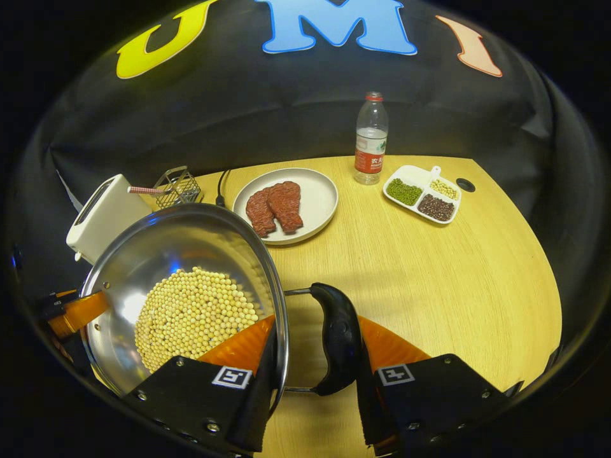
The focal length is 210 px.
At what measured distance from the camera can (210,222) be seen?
0.589ft

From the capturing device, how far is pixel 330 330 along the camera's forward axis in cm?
9.9

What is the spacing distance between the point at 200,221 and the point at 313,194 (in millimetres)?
283

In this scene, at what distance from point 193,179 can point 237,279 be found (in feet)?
1.277

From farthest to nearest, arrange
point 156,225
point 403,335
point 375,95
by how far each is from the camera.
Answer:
point 375,95 → point 403,335 → point 156,225

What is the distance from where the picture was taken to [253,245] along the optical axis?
138 millimetres

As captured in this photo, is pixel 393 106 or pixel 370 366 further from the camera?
pixel 393 106

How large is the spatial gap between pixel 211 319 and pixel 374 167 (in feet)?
1.352

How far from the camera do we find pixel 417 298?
255 mm

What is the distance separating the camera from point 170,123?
1.235 ft

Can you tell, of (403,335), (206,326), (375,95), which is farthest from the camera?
(375,95)

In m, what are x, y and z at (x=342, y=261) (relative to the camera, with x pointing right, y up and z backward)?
(0.060, -0.059, -0.325)

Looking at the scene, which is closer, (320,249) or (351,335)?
(351,335)

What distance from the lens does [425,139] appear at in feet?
1.491

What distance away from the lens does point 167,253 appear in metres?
0.209

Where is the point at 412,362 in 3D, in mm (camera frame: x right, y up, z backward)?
(44, -63, -59)

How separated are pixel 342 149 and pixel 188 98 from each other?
44.6 cm

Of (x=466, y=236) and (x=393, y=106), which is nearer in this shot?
(x=466, y=236)

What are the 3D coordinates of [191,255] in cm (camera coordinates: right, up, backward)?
(-13.4, -3.4, -21.1)

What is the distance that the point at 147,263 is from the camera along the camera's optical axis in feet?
0.658

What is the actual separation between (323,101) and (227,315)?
514 mm

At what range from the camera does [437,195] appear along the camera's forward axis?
365 mm

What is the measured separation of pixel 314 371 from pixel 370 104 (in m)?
0.494
